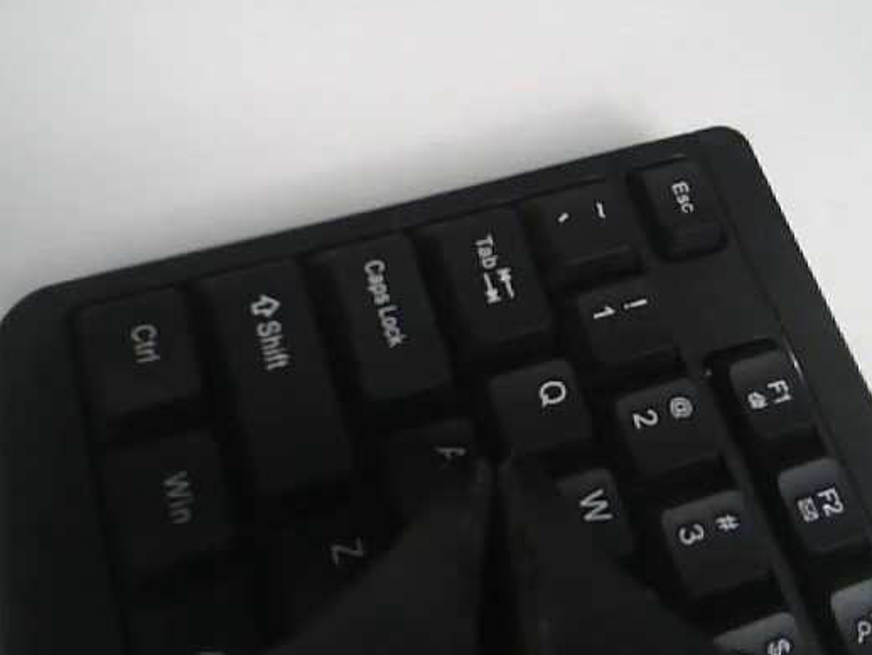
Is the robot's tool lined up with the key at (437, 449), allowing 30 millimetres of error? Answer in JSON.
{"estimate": true}
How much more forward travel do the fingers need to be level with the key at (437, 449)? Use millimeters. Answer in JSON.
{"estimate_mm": 14}
